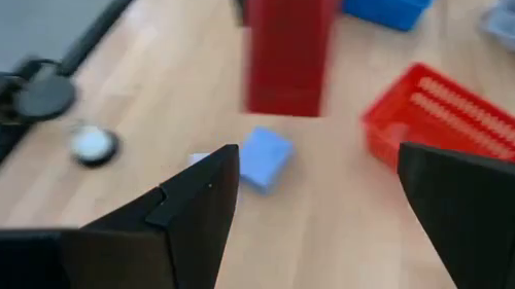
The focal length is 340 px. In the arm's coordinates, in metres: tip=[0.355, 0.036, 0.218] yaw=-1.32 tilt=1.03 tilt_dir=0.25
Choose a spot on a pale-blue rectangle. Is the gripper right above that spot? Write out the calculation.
Pale-blue rectangle: at (267, 157)
Where the gripper would land: (301, 287)
Error right in the picture ≈ -0.033 m
Error up in the picture ≈ 0.112 m
Picture right, in the arm's axes = (cos(yaw), sin(yaw)) = (cos(-1.32), sin(-1.32)) = (0.248, -0.969)
Picture up, in the arm's axes = (-sin(yaw), cos(yaw)) = (0.969, 0.248)
Move = error right * picture right + error up * picture up = -0.033 * (0.248, -0.969) + 0.112 * (0.969, 0.248) = (0.100, 0.060) m
Goal = tip + move = (0.355, 0.036) + (0.100, 0.060) = (0.455, 0.096) m
Distance to move = sqrt(0.100^2 + 0.060^2) = 0.117 m
Lined up (within 0.02 m)? 0.117 >= 0.02, so no
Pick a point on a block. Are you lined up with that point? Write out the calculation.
Block: at (289, 16)
Where the gripper would land: (301, 287)
Error right in the picture ≈ -0.011 m
Error up in the picture ≈ 0.026 m
Picture right, in the arm's axes = (cos(yaw), sin(yaw)) = (cos(-1.32), sin(-1.32)) = (0.248, -0.969)
Picture up, in the arm's axes = (-sin(yaw), cos(yaw)) = (0.969, 0.248)
Move = error right * picture right + error up * picture up = -0.011 * (0.248, -0.969) + 0.026 * (0.969, 0.248) = (0.022, 0.017) m
Goal = tip + move = (0.355, 0.036) + (0.022, 0.017) = (0.377, 0.053) m
Distance to move = sqrt(0.022^2 + 0.017^2) = 0.028 m
Lined up (within 0.02 m)? 0.028 >= 0.02, so no
